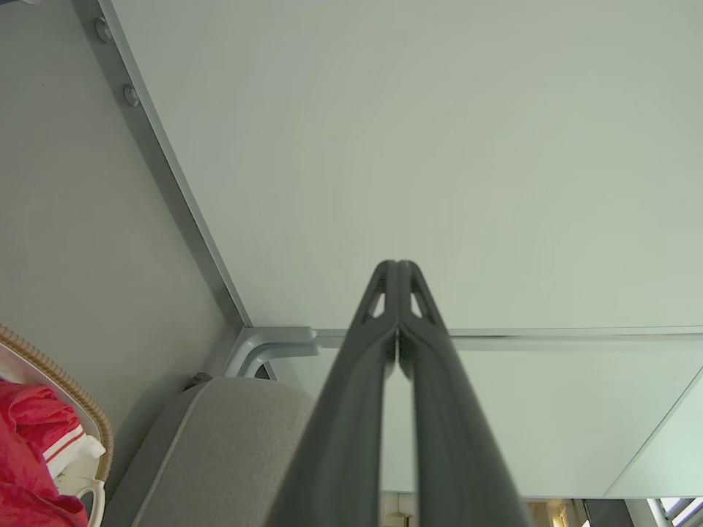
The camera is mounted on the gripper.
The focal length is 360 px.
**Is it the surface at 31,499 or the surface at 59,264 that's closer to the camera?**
The surface at 31,499.

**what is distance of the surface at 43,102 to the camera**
About 19.7 inches.

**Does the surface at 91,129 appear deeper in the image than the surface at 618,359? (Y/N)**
N.

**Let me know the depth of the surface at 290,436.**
About 23.1 inches.

